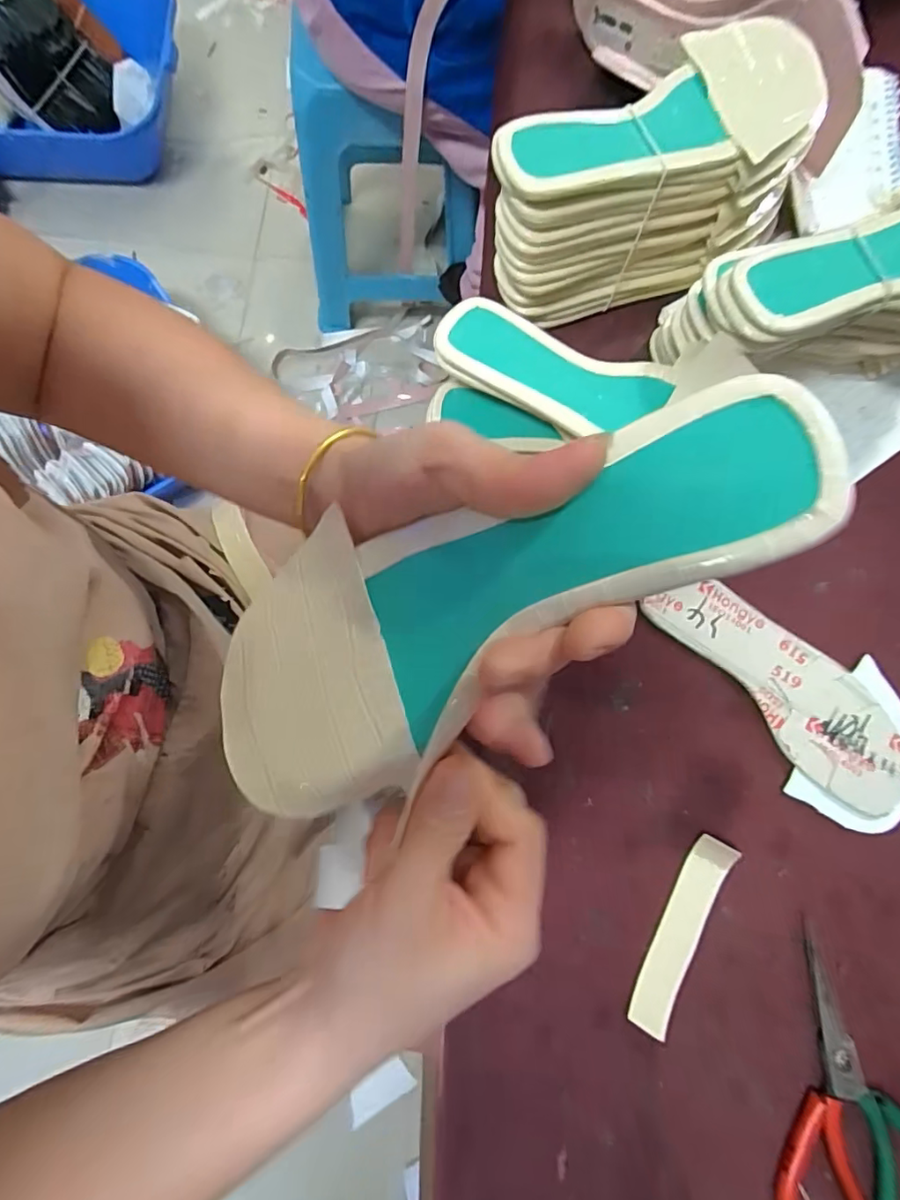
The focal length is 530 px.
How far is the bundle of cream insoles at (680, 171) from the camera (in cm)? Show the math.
Edges: (494, 258), (828, 93)
Physical span ~ 27.3 cm
Span in the image = sqrt((828 - 494)**2 + (258 - 93)**2) = 373 px
Depth = focal length * physical span / span in the image = 530 * 27.3 / 373 = 38.8 cm
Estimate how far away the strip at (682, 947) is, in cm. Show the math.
Edges: (719, 841), (641, 1031)
Physical span ~ 13.1 cm
Span in the image = sqrt((719 - 641)**2 + (1031 - 841)**2) = 205 px
Depth = focal length * physical span / span in the image = 530 * 13.1 / 205 = 33.9 cm
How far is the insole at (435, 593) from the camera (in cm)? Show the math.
Edges: (225, 753), (815, 396)
Physical span ~ 24.1 cm
Span in the image = sqrt((815 - 225)**2 + (753 - 396)**2) = 690 px
Depth = focal length * physical span / span in the image = 530 * 24.1 / 690 = 18.5 cm
